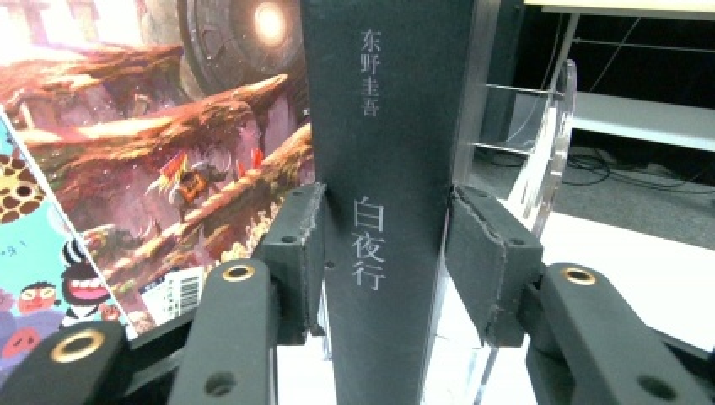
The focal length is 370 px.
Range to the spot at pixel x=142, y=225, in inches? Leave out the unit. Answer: 6.3
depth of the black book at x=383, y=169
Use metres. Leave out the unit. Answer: 0.095
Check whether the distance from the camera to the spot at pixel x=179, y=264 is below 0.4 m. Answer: yes
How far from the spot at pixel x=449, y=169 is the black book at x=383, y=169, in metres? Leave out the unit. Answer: 0.017
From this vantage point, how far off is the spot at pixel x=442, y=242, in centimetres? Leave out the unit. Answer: 10.6
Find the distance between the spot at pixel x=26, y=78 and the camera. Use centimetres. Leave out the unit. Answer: 12.0
